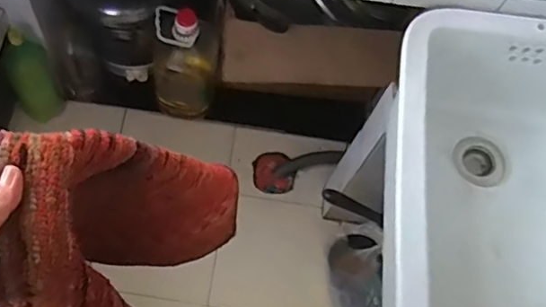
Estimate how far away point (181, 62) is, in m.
1.282
